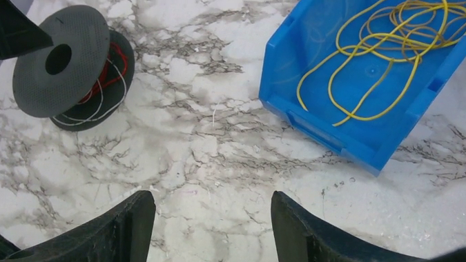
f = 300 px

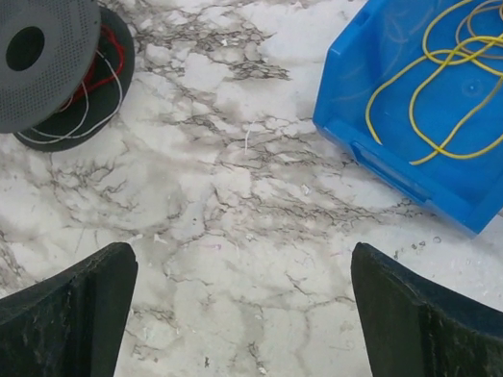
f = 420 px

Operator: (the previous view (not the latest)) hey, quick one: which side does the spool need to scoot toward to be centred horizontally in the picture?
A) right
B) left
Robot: A
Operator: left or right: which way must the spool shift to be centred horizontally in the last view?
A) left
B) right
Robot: B
